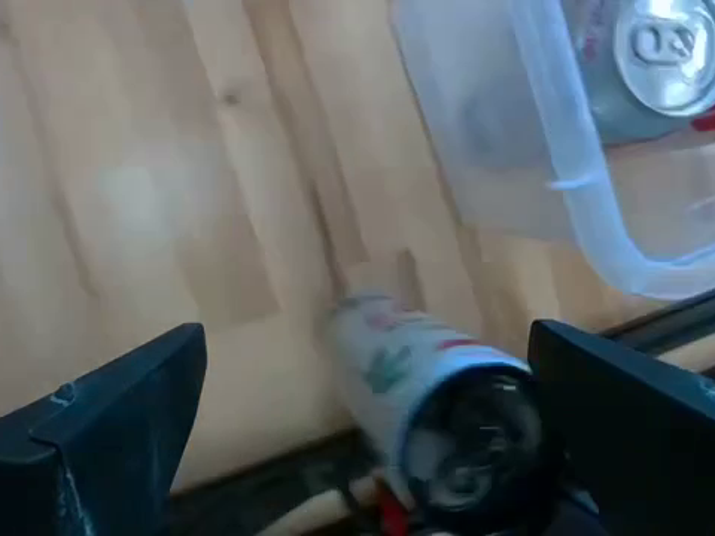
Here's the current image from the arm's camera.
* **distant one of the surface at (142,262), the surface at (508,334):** The surface at (508,334).
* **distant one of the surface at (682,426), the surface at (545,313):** The surface at (545,313).
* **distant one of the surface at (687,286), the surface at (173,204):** The surface at (173,204).
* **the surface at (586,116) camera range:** 15cm.
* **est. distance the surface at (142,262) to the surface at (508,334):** 23cm.
